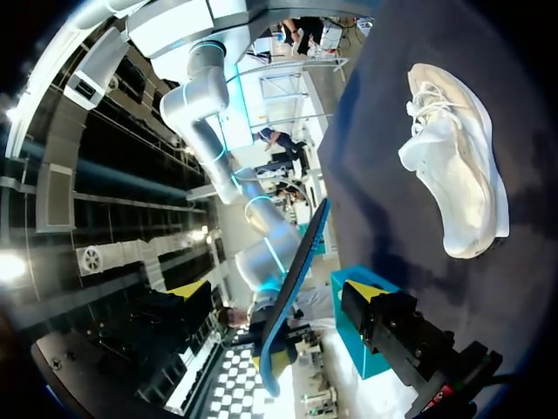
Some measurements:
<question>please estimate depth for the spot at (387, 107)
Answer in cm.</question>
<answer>About 32.4 centimetres</answer>
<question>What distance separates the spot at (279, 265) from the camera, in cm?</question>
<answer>About 42.6 centimetres</answer>
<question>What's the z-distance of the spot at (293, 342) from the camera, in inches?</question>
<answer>About 9.8 inches</answer>
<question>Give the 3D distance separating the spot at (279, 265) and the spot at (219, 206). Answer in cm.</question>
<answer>About 704.3 centimetres</answer>
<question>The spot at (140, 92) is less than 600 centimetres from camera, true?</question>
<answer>Yes</answer>
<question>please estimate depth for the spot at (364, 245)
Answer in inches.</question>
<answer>About 25.1 inches</answer>
